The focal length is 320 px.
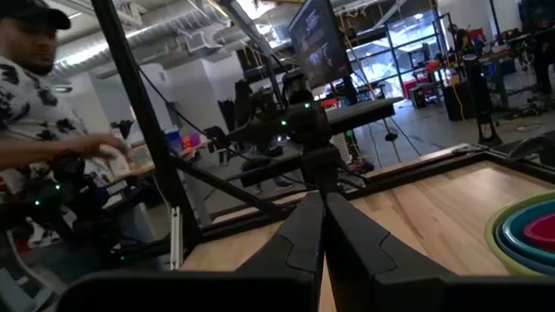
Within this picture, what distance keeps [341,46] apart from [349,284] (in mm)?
1221

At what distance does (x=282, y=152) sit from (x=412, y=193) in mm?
717

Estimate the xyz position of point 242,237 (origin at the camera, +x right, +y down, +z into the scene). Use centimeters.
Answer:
(-8.3, 19.6, 77.8)

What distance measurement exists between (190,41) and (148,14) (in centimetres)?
74.0

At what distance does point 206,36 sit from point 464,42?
388.5 cm

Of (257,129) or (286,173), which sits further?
(286,173)

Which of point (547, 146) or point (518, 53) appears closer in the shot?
point (547, 146)

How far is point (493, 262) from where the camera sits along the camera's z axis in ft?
1.28

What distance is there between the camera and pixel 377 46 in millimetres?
5223

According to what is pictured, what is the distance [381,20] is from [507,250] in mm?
5617

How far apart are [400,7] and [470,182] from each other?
5.36m

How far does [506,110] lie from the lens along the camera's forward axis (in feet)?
13.21

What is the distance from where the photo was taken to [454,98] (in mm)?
4354

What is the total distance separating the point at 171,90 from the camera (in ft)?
18.07

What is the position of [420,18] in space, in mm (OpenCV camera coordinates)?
(2349, -2265, 5101)

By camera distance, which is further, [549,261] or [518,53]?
[518,53]

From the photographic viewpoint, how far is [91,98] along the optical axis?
4.87m

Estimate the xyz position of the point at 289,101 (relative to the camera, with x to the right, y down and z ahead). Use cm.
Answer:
(2.9, -12.5, 72.8)

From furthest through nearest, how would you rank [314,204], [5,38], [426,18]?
[426,18] > [5,38] > [314,204]

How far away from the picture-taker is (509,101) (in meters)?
4.16

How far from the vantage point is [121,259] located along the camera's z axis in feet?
2.89

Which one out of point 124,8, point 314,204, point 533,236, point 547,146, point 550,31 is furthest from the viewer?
point 124,8

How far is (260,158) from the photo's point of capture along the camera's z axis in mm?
1270
